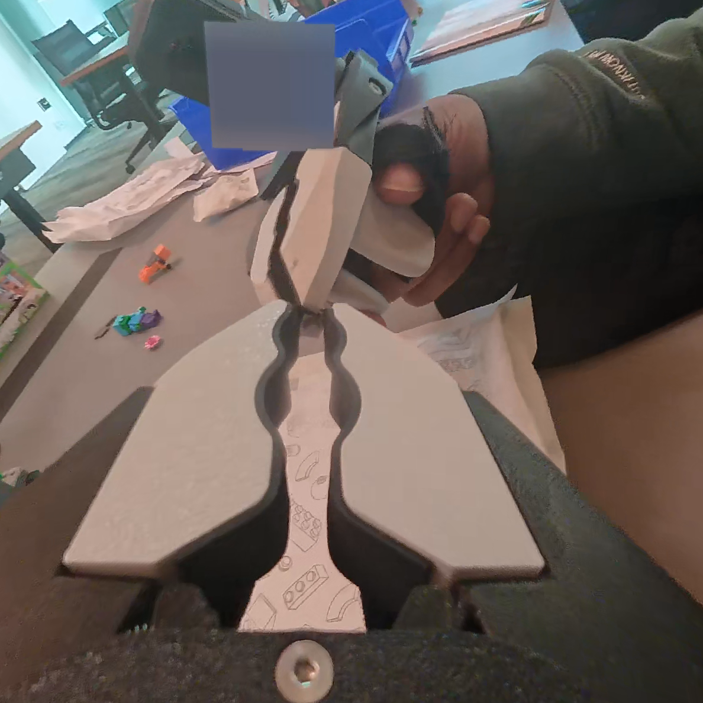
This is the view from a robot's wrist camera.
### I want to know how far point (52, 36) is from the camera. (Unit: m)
3.115

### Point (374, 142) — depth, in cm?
17.6

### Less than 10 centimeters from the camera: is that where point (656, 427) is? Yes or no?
No.

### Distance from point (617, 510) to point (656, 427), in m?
0.043

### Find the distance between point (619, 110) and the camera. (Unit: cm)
24.1

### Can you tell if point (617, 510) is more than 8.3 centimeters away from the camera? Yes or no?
Yes.

